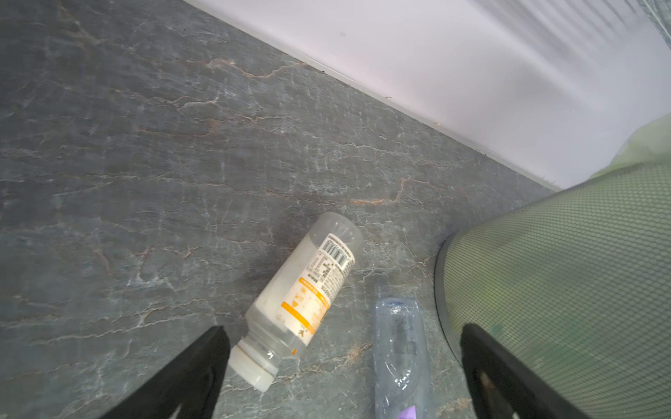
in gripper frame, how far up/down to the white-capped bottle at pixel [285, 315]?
down 6.7cm

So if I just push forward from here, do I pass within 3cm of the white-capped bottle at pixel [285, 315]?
no

